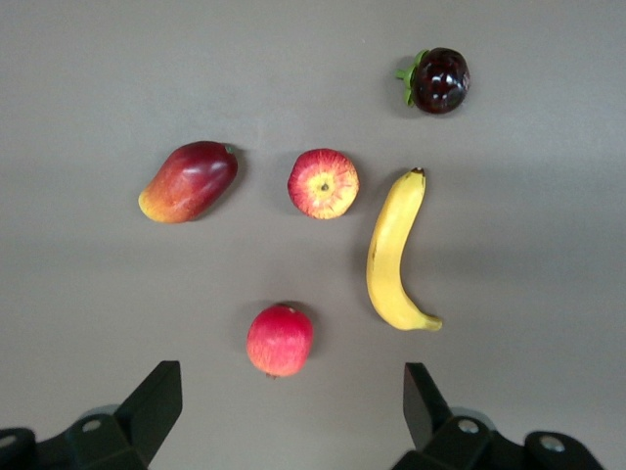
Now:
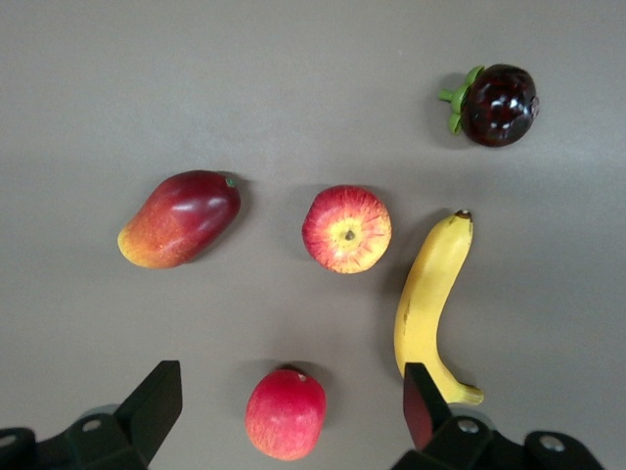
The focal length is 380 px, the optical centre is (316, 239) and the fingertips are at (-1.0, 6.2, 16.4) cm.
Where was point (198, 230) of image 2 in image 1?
[204, 188]
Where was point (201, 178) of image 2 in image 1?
[206, 147]
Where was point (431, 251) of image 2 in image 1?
[393, 201]
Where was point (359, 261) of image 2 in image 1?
[333, 208]
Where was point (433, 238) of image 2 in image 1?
[394, 191]
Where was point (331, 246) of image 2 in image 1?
[310, 196]
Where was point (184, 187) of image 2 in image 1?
[192, 154]
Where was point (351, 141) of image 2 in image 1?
[326, 114]
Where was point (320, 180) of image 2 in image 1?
[302, 147]
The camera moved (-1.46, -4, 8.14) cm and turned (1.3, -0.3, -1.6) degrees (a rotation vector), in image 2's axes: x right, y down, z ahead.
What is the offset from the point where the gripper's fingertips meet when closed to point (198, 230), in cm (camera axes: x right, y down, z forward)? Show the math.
Same point in image 1: (204, 188)
Lens distortion: small
With the camera's turn undone = (204, 188) rotated by (-1.3, 0.3, 1.6) degrees = (208, 194)
Parallax in y = 194 - 230 = -36 px
Pixels from centre = 194 - 239 = -45 px
Depth = (focal length * move down - pixels from centre * move ahead) / parallax = (380 * (-4) - (-45) * 8.14) / (-36) = (-1520 - (-366.3)) / (-36) = -1153.7 / (-36) = 32.0 cm
Right of the camera = (x - centre x) * depth / focal length = (198 - 316) * 32.0 / 380 = -9.9 cm
Down from the camera = (y - centre y) * depth / focal length = (230 - 239) * 32.0 / 380 = -0.8 cm
From the fingertips = (right, down, depth) - fingertips = (-9.9, -0.8, 32.0) - (-1.0, 6.2, 16.4) = (-8.9, -7.0, 15.6) cm
Between the fingers? no
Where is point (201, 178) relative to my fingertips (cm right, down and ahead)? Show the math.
Same point in image 1: (206, 147)
Lens distortion: small
With the camera's turn undone = (206, 147) rotated by (-1.3, 0.3, 1.6) degrees = (211, 153)
Parallax in y = 153 - 178 = -25 px
Pixels from centre = 153 - 239 = -86 px
Depth = (focal length * move down - pixels from centre * move ahead) / parallax = (380 * (-4) - (-86) * 8.14) / (-25) = (-1520 - (-700.04)) / (-25) = -819.96 / (-25) = 32.8 cm
Right of the camera = (x - centre x) * depth / focal length = (201 - 316) * 32.8 / 380 = -9.9 cm
Down from the camera = (y - centre y) * depth / focal length = (178 - 239) * 32.8 / 380 = -5.3 cm
From the fingertips = (right, down, depth) - fingertips = (-9.9, -5.3, 32.8) - (-1.0, 6.2, 16.4) = (-8.9, -11.5, 16.4) cm
Between the fingers? no
